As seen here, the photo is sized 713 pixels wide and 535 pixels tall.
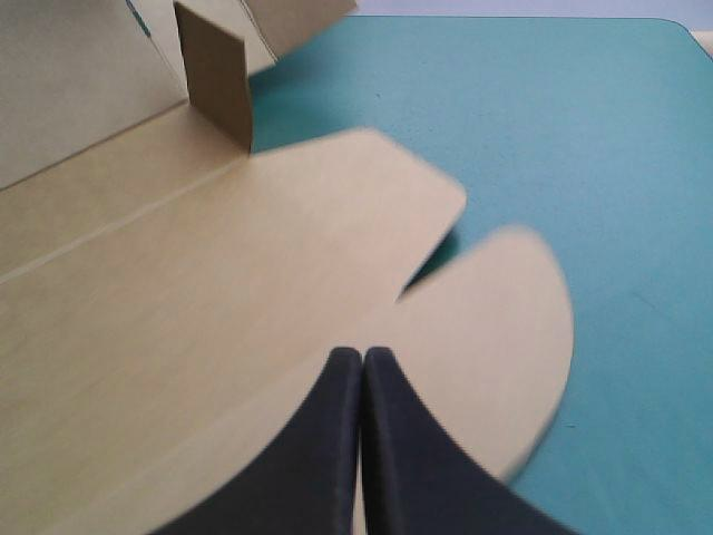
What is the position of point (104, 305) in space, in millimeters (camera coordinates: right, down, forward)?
(-152, 39, 337)

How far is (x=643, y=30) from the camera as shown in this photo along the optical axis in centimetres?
66.0

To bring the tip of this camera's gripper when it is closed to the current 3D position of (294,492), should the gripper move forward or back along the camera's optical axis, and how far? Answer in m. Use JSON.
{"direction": "back", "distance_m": 0.055}

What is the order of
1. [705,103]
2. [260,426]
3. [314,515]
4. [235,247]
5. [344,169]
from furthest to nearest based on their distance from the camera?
[705,103] → [344,169] → [235,247] → [260,426] → [314,515]

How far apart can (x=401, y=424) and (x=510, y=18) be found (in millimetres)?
712

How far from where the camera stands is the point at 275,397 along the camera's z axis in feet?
0.933

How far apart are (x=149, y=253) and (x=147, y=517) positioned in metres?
0.173

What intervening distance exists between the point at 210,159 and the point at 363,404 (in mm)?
376

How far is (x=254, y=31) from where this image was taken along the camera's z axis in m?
0.518

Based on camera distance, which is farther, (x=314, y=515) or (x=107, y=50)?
(x=107, y=50)

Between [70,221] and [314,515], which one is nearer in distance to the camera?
[314,515]

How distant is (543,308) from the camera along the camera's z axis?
339mm

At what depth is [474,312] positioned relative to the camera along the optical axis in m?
0.327

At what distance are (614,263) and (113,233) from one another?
340mm

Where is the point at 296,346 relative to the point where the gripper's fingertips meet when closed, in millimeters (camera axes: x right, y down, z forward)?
(-34, 26, 185)

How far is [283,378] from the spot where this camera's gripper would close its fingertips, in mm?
179

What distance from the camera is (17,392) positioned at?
29.6cm

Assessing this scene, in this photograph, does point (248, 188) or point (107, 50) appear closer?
point (248, 188)

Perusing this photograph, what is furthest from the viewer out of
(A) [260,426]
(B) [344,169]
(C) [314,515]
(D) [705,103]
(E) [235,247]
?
(D) [705,103]

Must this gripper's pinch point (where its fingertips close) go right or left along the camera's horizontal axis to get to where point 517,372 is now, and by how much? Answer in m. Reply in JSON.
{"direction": "right", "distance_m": 0.087}

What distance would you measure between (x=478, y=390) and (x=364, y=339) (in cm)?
6.7

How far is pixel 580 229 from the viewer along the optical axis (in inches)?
15.49

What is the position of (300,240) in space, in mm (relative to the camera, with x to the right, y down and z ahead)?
(-37, -1, 370)

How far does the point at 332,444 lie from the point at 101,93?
47.4 cm

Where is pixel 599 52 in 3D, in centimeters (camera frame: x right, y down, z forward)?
(27.1, -20.8, 61.4)

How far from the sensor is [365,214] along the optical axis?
0.391 m

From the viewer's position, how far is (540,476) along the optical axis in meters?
0.262
